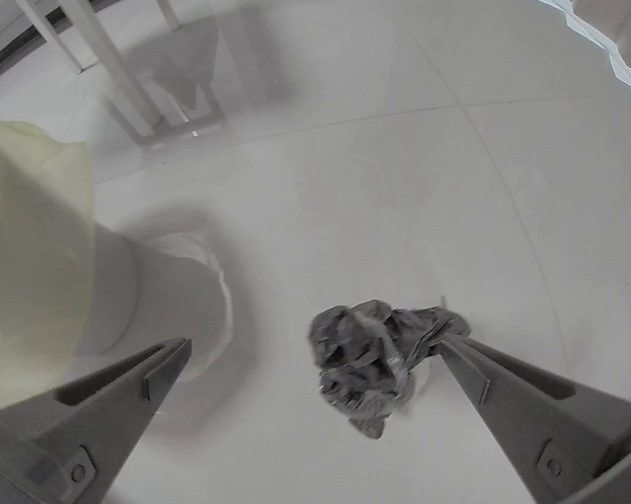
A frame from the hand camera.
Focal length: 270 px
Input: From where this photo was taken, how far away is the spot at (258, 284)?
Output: ~313 mm
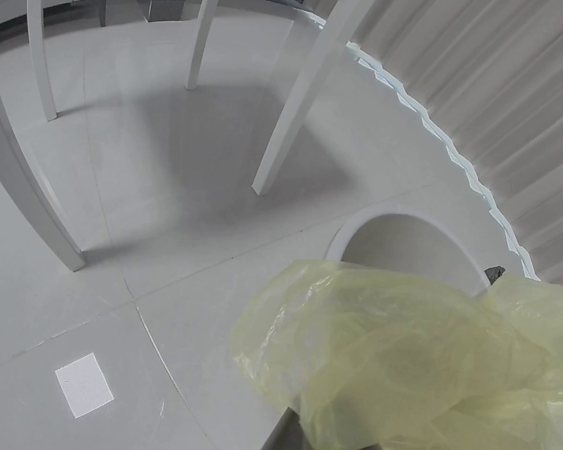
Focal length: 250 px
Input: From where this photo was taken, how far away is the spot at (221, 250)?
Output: ~394 mm
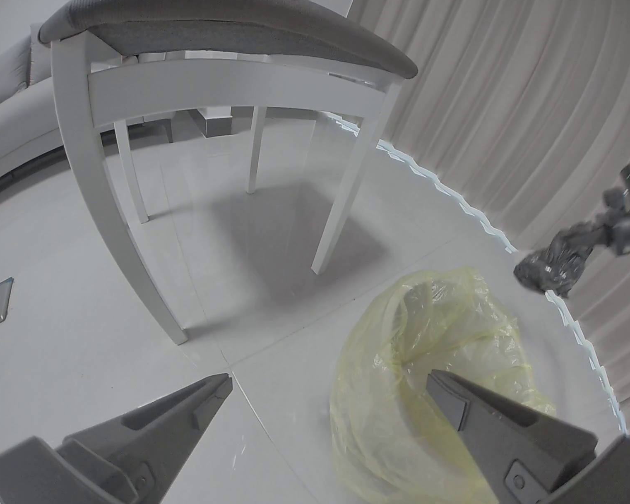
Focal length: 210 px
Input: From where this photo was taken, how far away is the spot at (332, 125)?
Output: ~1652 mm
